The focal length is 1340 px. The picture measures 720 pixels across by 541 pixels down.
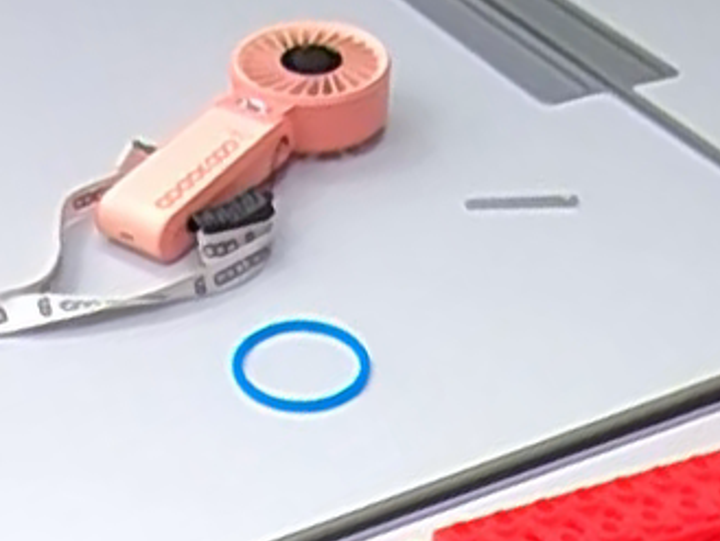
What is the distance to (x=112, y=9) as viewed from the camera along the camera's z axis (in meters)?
1.160

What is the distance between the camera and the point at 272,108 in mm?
654

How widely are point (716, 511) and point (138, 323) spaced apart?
0.813 feet

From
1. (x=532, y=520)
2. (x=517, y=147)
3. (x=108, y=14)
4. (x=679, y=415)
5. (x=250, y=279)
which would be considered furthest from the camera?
(x=108, y=14)

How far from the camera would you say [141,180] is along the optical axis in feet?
2.020

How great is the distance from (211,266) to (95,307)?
0.181 ft

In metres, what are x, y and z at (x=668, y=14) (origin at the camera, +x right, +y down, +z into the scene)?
(0.308, -0.257, 1.364)

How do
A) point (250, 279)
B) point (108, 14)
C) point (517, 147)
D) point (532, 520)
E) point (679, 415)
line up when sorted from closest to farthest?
point (532, 520)
point (679, 415)
point (250, 279)
point (517, 147)
point (108, 14)

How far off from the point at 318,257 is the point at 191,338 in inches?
3.06

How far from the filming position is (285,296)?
2.001 ft

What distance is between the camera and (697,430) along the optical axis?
530 millimetres

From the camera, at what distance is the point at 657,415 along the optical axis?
53.7 centimetres

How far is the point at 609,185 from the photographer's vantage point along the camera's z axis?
65.9 cm

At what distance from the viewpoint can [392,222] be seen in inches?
25.28

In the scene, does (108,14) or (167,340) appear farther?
(108,14)

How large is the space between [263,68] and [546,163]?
0.149 meters

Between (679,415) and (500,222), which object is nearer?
(679,415)

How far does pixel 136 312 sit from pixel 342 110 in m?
0.165

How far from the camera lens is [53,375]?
564mm

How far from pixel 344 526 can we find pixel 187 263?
0.541 feet

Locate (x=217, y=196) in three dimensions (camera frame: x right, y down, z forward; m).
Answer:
(-0.065, -0.034, 0.612)

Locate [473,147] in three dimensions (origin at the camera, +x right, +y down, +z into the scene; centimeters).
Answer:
(5.7, -6.2, 67.8)

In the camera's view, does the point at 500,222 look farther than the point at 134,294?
Yes
